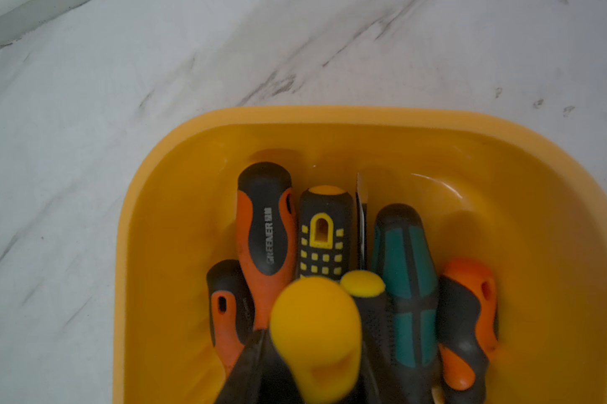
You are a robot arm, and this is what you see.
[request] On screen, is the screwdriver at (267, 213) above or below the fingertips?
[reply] above
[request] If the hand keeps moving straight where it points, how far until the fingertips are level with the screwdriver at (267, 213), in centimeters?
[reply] 4.5 cm
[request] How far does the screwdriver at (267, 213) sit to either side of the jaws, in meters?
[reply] 0.021 m left
